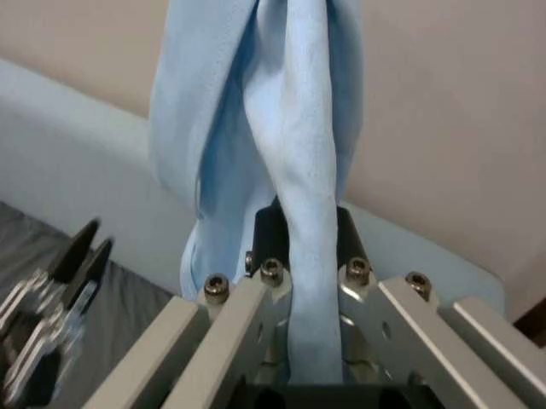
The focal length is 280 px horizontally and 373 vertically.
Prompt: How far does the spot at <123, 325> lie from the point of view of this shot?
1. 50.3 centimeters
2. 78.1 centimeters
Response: 2. 78.1 centimeters

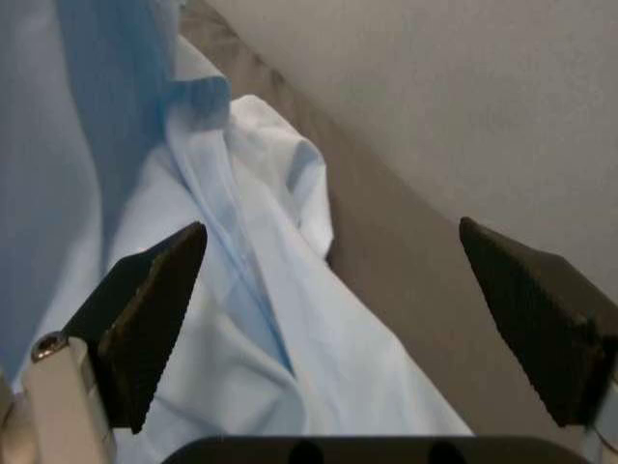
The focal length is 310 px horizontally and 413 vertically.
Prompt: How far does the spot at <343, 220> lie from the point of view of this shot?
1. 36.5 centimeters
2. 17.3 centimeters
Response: 1. 36.5 centimeters

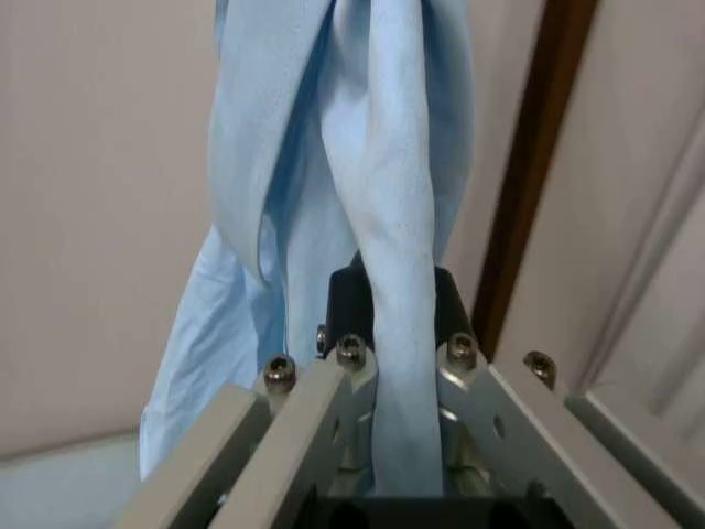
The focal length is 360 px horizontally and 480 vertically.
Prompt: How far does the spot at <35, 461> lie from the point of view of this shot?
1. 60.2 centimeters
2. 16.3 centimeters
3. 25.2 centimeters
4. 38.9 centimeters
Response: 1. 60.2 centimeters

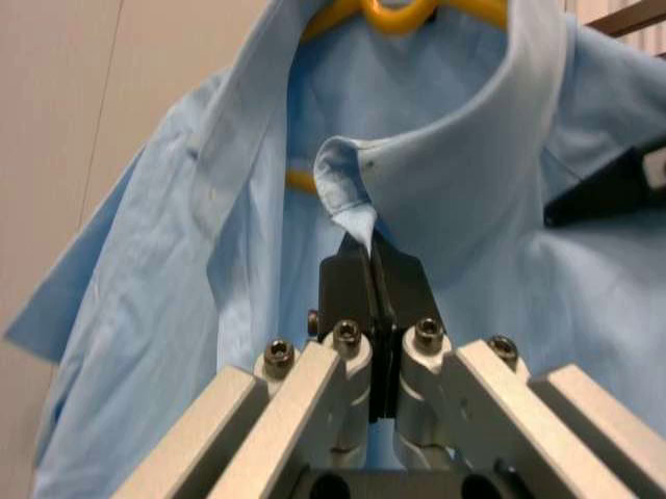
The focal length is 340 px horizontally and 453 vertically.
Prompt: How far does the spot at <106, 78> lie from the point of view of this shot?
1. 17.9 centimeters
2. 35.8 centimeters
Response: 2. 35.8 centimeters

